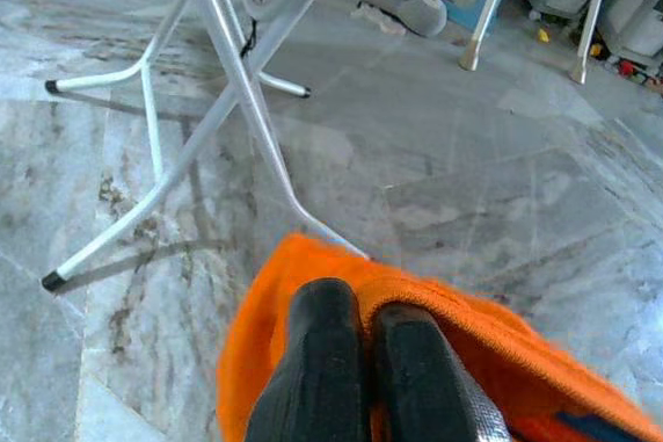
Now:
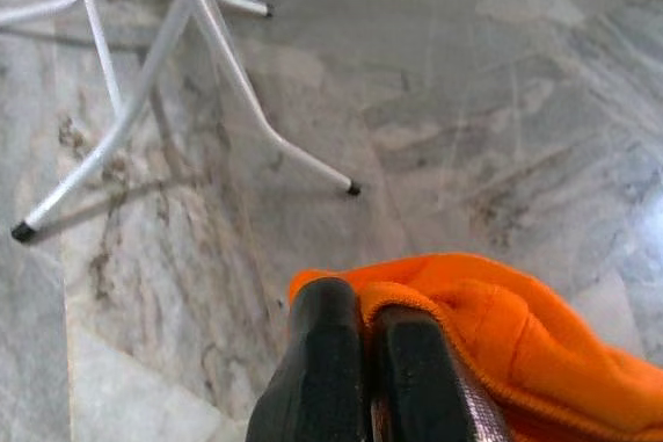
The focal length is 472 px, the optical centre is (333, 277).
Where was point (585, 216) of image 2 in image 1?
[598, 309]
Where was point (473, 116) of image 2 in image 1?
[491, 203]
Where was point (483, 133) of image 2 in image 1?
[501, 221]
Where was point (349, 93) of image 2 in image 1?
[374, 173]
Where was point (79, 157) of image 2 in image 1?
[115, 213]
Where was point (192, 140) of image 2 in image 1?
[222, 206]
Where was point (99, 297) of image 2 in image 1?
[115, 351]
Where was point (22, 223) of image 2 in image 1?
[53, 272]
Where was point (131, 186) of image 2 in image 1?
[160, 244]
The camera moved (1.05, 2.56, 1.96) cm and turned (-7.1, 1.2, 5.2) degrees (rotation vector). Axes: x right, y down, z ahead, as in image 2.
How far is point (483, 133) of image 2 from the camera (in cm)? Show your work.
Same point in image 1: (501, 221)
Lens distortion: small
With the camera's turn undone = (501, 221) rotated by (7.1, -1.2, -5.2) degrees = (485, 146)
Disparity in y = 146 - 133 = 13 px
Pixels from centre = 146 - 277 = -131 px
Depth = (focal length × move down - pixels from centre × move ahead) / disparity = (472 × 2.56 - (-131) × 1.96) / 13 = (1208.32 - (-256.76)) / 13 = 1465.08 / 13 = 112.7 cm
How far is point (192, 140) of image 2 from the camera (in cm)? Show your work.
Same point in image 1: (222, 206)
Lens distortion: small
With the camera's turn undone = (222, 206) rotated by (7.1, -1.2, -5.2) degrees = (200, 156)
Disparity in y = 156 - 140 = 16 px
Pixels from centre = 156 - 277 = -121 px
Depth = (focal length × move down - pixels from centre × move ahead) / disparity = (472 × 2.56 - (-121) × 1.96) / 16 = (1208.32 - (-237.16)) / 16 = 1445.48 / 16 = 90.3 cm
